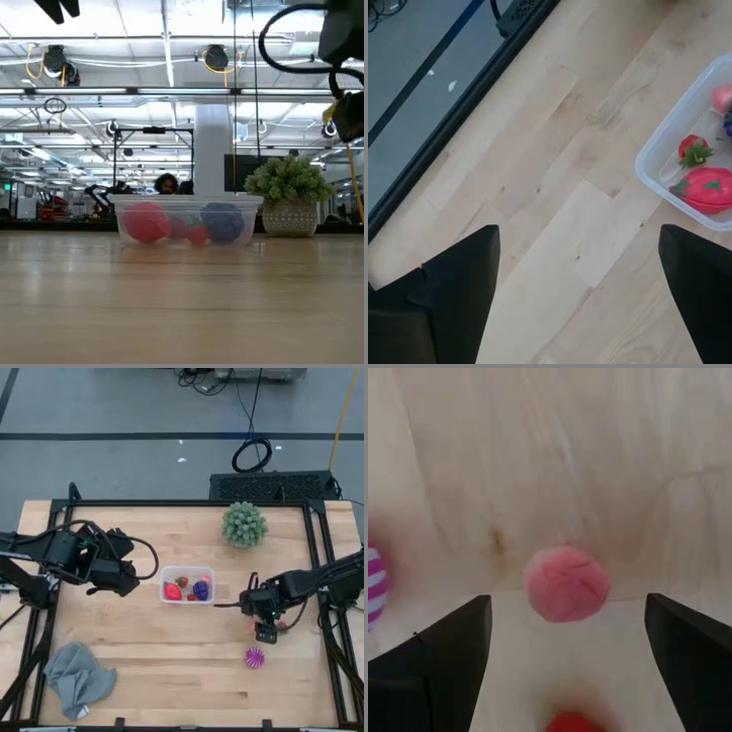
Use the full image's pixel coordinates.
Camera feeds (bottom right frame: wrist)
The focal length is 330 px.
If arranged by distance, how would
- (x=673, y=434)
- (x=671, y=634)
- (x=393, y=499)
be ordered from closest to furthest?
(x=671, y=634) → (x=673, y=434) → (x=393, y=499)

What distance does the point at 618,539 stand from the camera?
0.416 feet

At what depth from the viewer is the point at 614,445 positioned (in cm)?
11.9

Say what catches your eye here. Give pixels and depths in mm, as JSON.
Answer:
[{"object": "pink ball", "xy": [564, 583], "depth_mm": 114}]

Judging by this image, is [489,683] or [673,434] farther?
[489,683]

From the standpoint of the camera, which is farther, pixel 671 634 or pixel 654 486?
pixel 654 486

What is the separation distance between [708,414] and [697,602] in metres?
0.068

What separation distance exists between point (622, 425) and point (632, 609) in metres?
0.070

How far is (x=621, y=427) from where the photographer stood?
0.117 metres

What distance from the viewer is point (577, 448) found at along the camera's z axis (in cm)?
12.1

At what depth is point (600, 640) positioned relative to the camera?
13.8cm

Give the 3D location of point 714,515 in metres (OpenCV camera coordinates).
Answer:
(0.059, -0.012, 0.119)

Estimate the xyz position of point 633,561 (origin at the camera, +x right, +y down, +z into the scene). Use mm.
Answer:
(32, 5, 128)

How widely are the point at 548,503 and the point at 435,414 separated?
0.056 meters

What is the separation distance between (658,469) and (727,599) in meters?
0.056

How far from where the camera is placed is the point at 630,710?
144mm

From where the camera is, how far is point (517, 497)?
129 mm

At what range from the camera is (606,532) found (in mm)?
127
